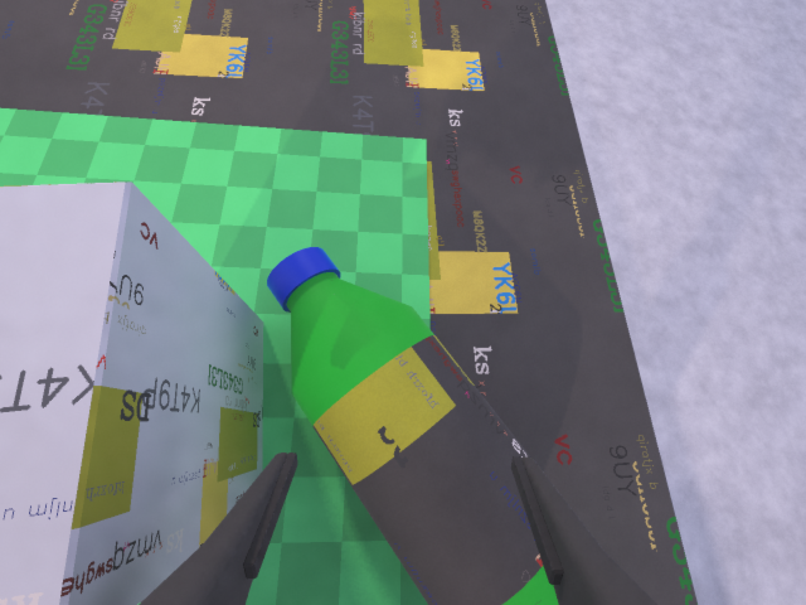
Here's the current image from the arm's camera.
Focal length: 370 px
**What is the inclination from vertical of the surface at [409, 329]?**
52 deg.

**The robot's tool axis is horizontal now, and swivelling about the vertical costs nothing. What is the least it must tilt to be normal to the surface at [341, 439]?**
40 deg.

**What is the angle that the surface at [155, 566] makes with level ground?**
90 deg.

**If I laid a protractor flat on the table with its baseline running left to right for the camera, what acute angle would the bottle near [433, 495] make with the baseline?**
53 deg.

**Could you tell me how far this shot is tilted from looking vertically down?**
20 deg.

